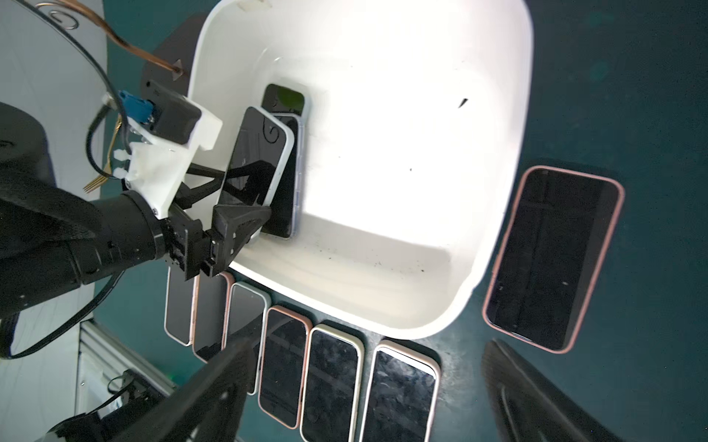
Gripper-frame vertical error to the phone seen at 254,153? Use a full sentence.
In the gripper frame, the vertical correction needed to align with the phone seen at 254,153 is 15 millimetres up.
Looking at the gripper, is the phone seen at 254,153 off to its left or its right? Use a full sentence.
With the gripper as reference, the phone seen at 254,153 sits to the left.
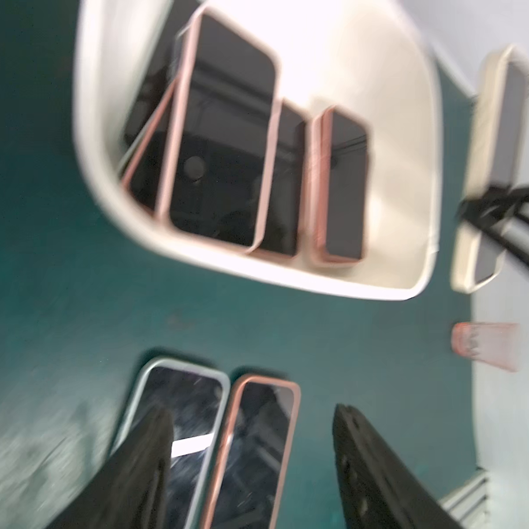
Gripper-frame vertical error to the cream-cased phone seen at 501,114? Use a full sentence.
In the gripper frame, the vertical correction needed to align with the cream-cased phone seen at 501,114 is 78 millimetres up.
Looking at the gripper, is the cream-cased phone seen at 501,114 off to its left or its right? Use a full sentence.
With the gripper as reference, the cream-cased phone seen at 501,114 sits to the right.
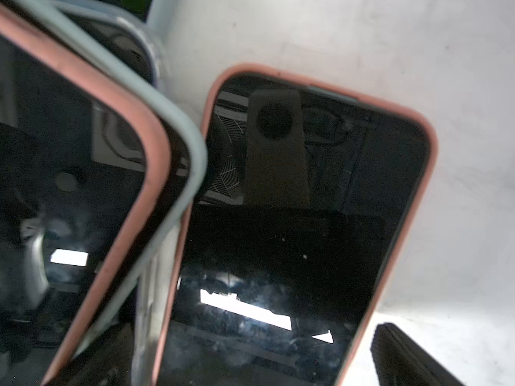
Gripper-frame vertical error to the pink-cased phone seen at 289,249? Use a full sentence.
In the gripper frame, the vertical correction needed to align with the pink-cased phone seen at 289,249 is 25 millimetres up.
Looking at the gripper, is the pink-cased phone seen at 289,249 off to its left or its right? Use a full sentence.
With the gripper as reference, the pink-cased phone seen at 289,249 sits to the right.
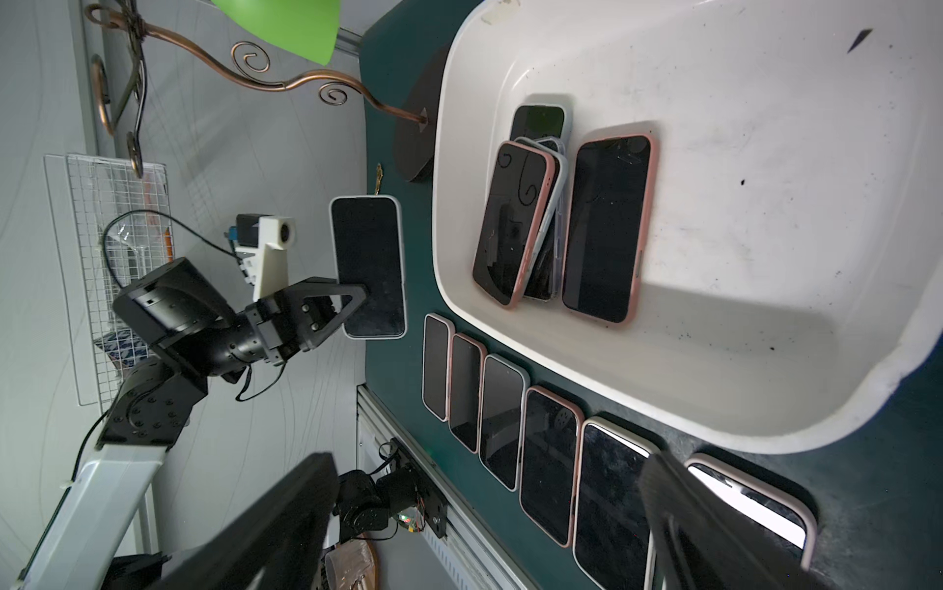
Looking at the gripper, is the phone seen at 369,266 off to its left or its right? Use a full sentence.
With the gripper as reference, the phone seen at 369,266 sits to the left.
